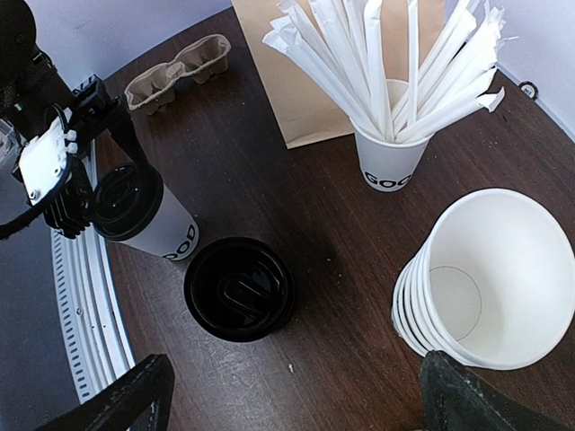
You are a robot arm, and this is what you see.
Answer up or down. In the frame, which way is the lid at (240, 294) from the brown paper bag at (310, 118)?
down
To get to the cup, must the lid move right or left in the picture?
left
Toward which side of the frame must the brown paper bag at (310, 118) be moved to get to the cup? Say left or right.
left
Is the lid less than 13 cm wide from edge to edge? Yes or no?
Yes.
To be placed on the lid, does the cup have to go down or up in the frame?
down
